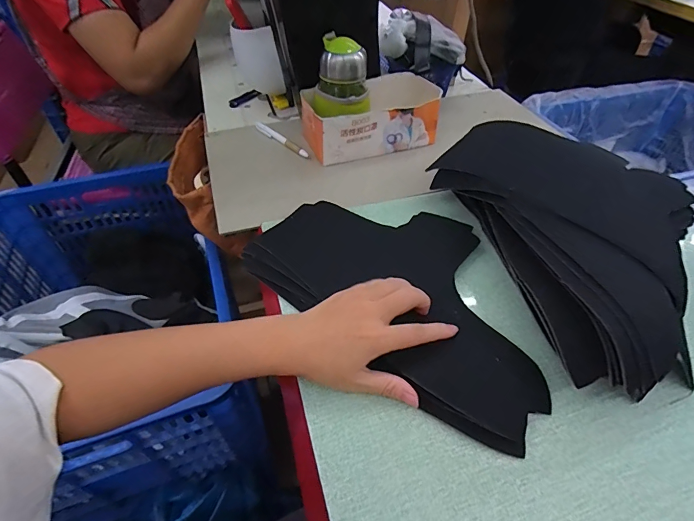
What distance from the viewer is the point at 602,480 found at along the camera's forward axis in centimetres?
29.2

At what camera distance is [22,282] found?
77.6cm

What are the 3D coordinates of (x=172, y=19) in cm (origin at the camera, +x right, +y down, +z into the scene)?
(-32.4, -44.6, 72.3)

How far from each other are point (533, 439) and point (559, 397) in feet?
0.157

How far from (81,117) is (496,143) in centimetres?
86.5

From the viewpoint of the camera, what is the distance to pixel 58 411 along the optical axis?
26.6cm

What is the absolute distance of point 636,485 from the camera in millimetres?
290

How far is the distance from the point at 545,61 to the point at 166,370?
1480mm

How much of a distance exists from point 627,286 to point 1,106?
1154 millimetres

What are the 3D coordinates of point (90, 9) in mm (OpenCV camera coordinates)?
(-434, -426, 660)

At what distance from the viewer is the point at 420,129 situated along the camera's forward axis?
22.71 inches

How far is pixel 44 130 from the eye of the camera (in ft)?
5.869

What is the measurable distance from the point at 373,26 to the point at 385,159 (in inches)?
7.10

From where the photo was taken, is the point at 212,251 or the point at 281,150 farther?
the point at 212,251

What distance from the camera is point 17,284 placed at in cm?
76.1

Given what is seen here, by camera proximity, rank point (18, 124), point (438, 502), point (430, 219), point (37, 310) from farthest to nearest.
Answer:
1. point (18, 124)
2. point (37, 310)
3. point (430, 219)
4. point (438, 502)

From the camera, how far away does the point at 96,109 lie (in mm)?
834

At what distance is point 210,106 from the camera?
693 millimetres

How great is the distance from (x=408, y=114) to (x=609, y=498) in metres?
0.480

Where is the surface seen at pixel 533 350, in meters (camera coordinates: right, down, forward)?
(0.174, 0.084, 0.365)

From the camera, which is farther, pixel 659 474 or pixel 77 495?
pixel 77 495

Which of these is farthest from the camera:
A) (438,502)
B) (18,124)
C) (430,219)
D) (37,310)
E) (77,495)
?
(18,124)

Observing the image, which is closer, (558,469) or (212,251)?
(558,469)
